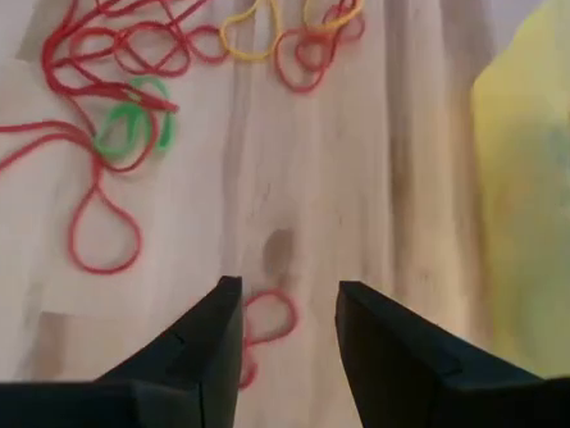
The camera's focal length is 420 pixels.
1. farther from camera: the spot at pixel (439, 185) than the spot at pixel (510, 401)? Answer yes or no.
yes
2. Which is at less depth: the spot at pixel (26, 213) or the spot at pixel (268, 146)?
the spot at pixel (26, 213)
3. Say how far the spot at pixel (390, 31) is from the spot at pixel (311, 137). [inches] Roughly is fine.
approximately 4 inches
4. Has the spot at pixel (311, 137) got more than 22 inches of space between it and the camera? Answer yes or no.
no
5. Distance of the spot at pixel (390, 31) from the lens (inches)? Roughly is fine.
approximately 11 inches
6. How far is the spot at pixel (227, 235) from where the picture was taken (inches)? Roughly is fine.
approximately 8 inches
7. Please estimate how far the spot at pixel (510, 401) lies from the spot at pixel (227, 235). [inches] Roughly is fine.
approximately 7 inches
8. Now find how far the spot at pixel (26, 213) is from the spot at pixel (268, 146). [inches] Roughly is fine.
approximately 5 inches
